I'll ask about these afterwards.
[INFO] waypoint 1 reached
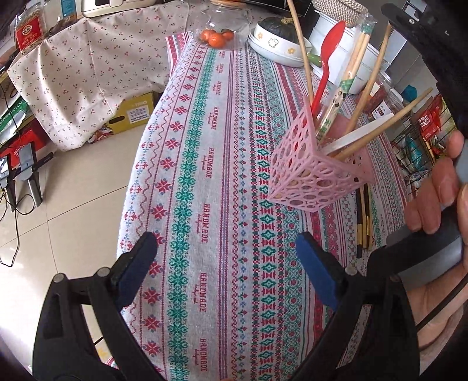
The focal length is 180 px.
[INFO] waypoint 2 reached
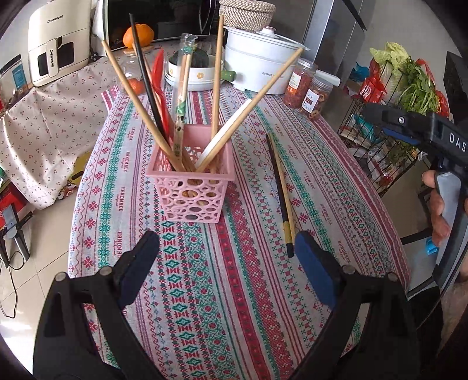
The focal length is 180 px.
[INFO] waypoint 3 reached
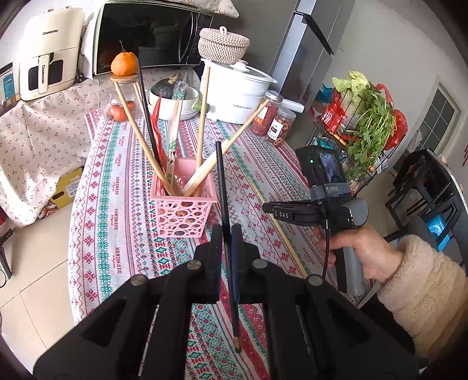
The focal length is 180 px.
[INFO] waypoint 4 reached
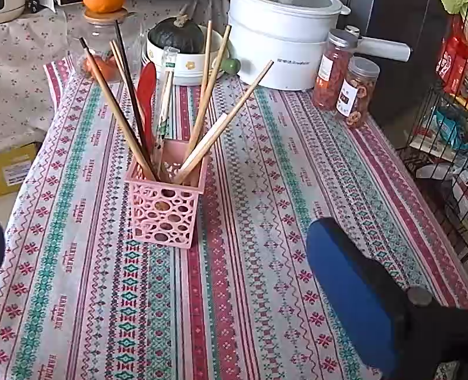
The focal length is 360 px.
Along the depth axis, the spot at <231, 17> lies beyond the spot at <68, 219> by 24 cm.
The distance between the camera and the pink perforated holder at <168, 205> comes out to 36 cm.
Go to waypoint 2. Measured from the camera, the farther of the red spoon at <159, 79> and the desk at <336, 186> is the desk.
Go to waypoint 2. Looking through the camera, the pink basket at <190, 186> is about 17 cm away.
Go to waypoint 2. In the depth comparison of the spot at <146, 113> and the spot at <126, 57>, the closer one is the spot at <146, 113>.
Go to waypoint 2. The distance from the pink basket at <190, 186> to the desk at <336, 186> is 28 cm.
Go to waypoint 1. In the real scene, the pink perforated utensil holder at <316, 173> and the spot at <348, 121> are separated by 8 cm, point to point.
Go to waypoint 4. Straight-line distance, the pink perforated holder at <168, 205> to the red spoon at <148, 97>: 11 cm.
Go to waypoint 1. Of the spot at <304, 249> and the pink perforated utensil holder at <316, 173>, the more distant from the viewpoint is the pink perforated utensil holder at <316, 173>.
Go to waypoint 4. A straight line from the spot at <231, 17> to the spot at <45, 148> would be 43 cm long.
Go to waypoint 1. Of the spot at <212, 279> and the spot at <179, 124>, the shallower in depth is the spot at <212, 279>.
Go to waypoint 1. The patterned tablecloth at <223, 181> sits 20 cm from the camera.
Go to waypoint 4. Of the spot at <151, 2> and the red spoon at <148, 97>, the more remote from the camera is the spot at <151, 2>.
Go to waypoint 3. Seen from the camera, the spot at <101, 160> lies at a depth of 31 cm.
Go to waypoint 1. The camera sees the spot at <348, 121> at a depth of 15 cm.
